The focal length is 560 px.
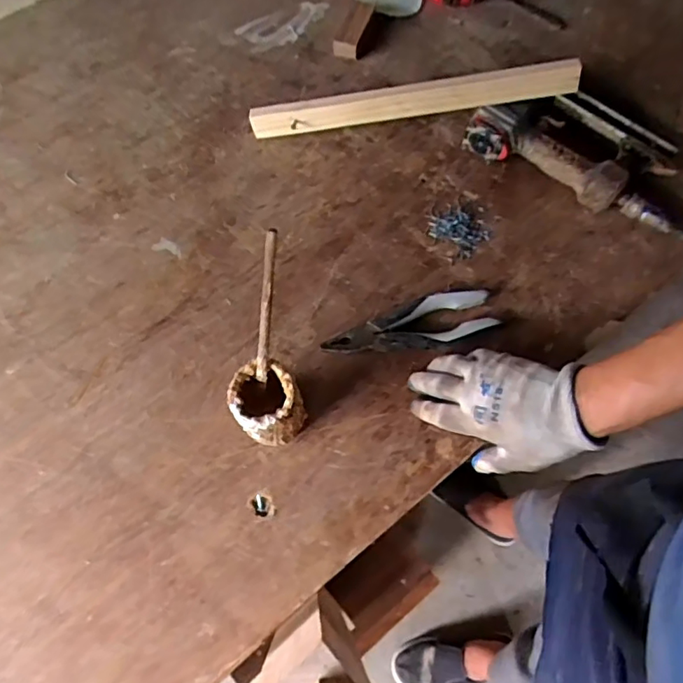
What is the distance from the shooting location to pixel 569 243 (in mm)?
650

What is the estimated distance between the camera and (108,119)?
681mm

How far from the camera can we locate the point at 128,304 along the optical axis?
0.63 m

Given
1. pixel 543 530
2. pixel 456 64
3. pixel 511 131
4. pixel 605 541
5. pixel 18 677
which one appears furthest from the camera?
pixel 543 530

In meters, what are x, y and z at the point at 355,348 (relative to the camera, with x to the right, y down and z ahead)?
(0.015, 0.007, 0.604)

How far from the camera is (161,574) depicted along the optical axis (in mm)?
529

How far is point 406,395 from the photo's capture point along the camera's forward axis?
0.60 meters

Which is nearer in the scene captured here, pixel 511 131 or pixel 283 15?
pixel 511 131

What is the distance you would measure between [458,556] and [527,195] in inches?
31.81

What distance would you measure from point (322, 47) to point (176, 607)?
2.196 feet

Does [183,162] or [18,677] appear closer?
[18,677]

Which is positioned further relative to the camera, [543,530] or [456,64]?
[543,530]

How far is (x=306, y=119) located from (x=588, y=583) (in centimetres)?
59.7

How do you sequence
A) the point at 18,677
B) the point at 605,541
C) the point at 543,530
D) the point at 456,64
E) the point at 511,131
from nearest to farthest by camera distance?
1. the point at 18,677
2. the point at 605,541
3. the point at 511,131
4. the point at 456,64
5. the point at 543,530

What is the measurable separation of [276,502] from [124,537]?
15.0cm

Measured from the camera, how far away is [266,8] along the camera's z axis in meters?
0.78

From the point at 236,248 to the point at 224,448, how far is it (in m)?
0.23

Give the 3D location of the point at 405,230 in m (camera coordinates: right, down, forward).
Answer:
(0.076, -0.132, 0.661)

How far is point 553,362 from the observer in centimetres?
61.4

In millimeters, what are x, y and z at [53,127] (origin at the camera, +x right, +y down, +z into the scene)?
(-349, -260, 674)

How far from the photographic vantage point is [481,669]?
1.05 metres

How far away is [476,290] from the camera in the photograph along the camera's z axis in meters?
0.63

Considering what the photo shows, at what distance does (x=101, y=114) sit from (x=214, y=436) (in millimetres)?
421
